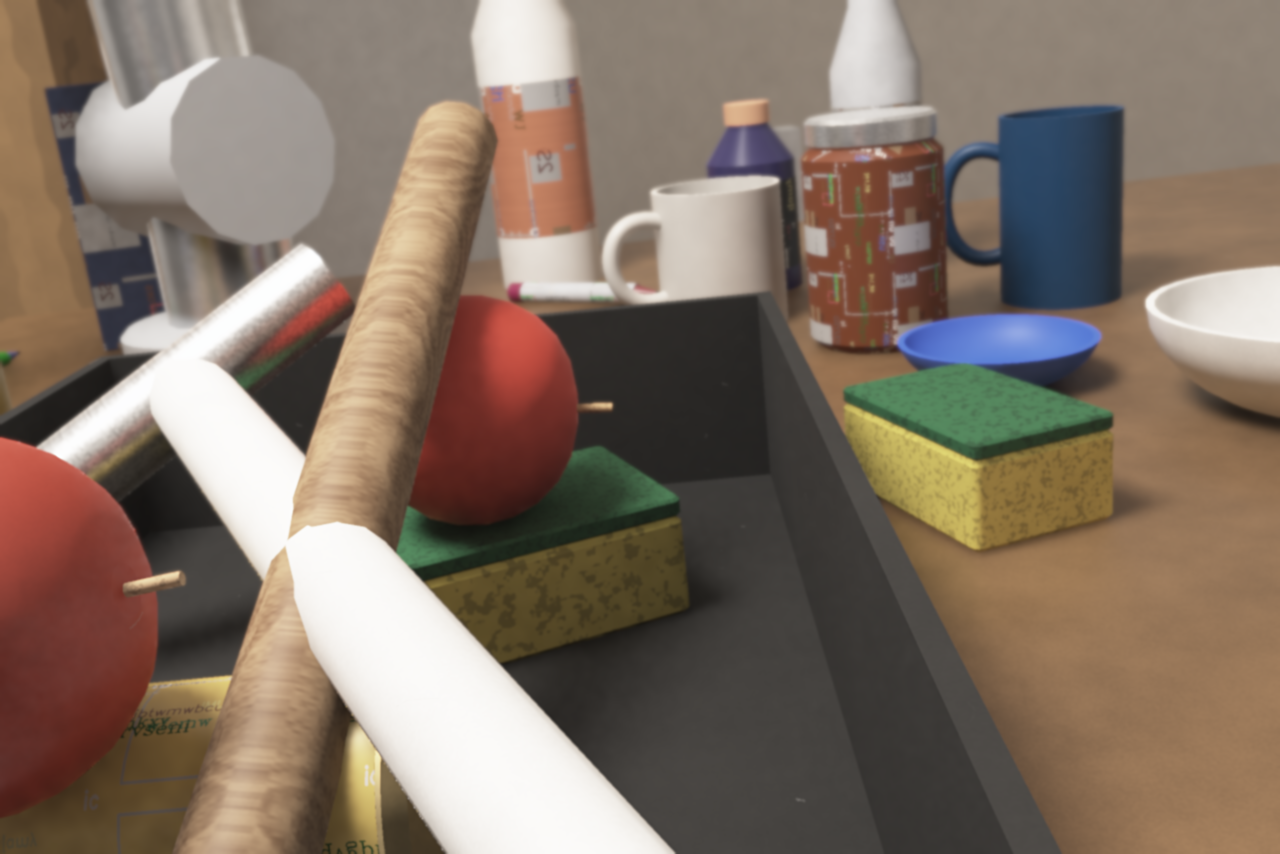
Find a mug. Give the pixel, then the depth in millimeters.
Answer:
[708,241], 717 millimeters

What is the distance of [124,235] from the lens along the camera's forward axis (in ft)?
2.818

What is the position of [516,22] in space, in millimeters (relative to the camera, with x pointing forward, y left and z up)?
(870, 86, 283)

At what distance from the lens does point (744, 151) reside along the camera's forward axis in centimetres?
81.5

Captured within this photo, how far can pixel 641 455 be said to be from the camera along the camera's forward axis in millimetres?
489

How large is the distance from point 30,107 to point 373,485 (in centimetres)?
142.1

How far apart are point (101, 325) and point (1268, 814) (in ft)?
2.639

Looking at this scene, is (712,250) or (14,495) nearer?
(14,495)

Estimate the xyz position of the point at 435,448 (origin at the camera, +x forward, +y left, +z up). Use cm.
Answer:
(33.0, 5.4, -0.6)

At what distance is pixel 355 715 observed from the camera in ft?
0.707

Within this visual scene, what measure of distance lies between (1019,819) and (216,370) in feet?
0.898

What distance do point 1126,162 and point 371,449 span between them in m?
2.823

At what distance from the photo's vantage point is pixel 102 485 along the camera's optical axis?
0.359m

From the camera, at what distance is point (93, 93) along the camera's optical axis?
740mm

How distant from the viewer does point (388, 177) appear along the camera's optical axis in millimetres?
3968

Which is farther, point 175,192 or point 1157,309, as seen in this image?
point 175,192

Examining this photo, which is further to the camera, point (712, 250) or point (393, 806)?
point (712, 250)

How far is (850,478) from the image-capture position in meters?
0.273

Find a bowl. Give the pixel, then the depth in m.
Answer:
(1004,345), 0.618 m
